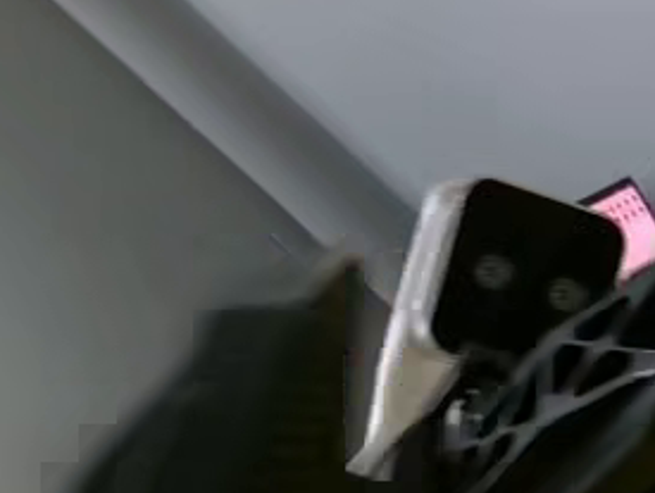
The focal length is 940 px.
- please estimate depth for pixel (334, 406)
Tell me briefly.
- Pixel (334, 406) appears at a camera distance of 9.1 centimeters.
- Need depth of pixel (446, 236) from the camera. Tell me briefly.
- The range from the camera to pixel (446, 236) is 19.8 centimeters.
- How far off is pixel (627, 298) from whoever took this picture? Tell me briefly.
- Pixel (627, 298) is at a depth of 12.1 centimeters.
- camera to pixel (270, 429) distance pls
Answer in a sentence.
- The estimated depth of pixel (270, 429) from the camera is 7.5 centimeters.
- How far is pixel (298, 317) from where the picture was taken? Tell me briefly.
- The picture puts pixel (298, 317) at a depth of 8.5 centimeters.
